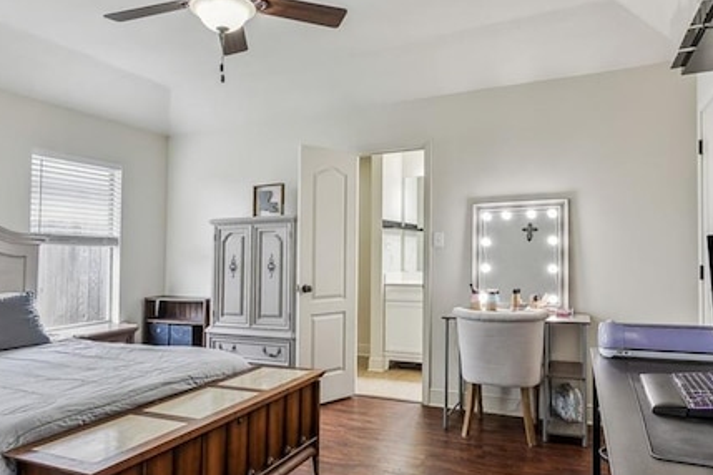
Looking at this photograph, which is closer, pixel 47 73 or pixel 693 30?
pixel 693 30

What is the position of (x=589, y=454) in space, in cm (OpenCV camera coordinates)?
(153, 143, 339)

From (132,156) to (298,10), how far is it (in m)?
3.29

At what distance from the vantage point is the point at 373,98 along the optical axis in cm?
485

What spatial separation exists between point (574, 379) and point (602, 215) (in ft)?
4.31

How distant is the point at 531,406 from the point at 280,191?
3.00m

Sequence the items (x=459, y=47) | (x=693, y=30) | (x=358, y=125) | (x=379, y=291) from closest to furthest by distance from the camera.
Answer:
(x=693, y=30) < (x=459, y=47) < (x=358, y=125) < (x=379, y=291)

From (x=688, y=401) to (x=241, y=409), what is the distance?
1.70m

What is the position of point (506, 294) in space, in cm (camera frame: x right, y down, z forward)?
(124, 48, 432)

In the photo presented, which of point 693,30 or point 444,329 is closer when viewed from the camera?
point 693,30

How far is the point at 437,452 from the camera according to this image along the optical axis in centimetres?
334

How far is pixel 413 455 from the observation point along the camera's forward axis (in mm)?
3271

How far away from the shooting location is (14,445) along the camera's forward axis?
1725 millimetres

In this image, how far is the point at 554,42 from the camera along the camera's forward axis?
3.97 m

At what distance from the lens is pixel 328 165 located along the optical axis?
4.63 metres

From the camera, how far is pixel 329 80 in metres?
4.77

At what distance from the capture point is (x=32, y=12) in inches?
139

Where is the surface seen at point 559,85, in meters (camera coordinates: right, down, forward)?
(1.61, -1.21, 4.26)

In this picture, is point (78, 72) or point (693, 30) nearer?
point (693, 30)

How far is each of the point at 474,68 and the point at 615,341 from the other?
2808mm

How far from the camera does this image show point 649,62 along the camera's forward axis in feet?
13.0

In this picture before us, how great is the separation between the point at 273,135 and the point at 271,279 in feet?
5.27

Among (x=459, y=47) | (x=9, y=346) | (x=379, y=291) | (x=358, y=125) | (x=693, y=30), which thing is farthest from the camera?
(x=379, y=291)
